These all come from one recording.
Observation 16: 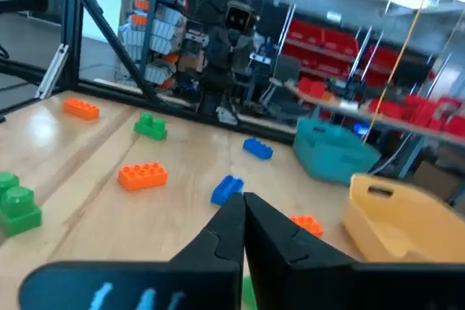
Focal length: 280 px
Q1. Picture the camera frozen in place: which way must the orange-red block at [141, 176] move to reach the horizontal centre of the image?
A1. right

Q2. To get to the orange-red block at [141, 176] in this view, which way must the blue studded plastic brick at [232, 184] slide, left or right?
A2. left

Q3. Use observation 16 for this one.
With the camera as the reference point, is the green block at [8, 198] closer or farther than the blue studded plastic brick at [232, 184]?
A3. closer

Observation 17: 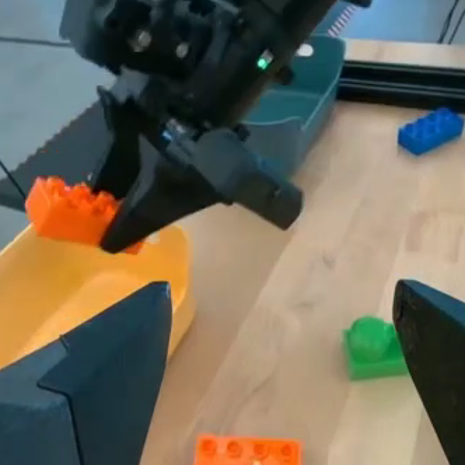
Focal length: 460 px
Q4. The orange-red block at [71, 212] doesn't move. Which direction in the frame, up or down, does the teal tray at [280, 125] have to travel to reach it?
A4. down

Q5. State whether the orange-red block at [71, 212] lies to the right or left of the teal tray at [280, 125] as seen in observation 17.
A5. left

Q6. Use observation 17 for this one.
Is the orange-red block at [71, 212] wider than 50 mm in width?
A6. no

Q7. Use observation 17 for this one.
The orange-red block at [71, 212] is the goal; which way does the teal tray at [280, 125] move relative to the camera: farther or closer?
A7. closer

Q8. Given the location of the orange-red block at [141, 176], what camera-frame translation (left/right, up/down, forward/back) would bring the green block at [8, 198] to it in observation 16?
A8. right: 96 mm, up: 11 mm and forward: 121 mm

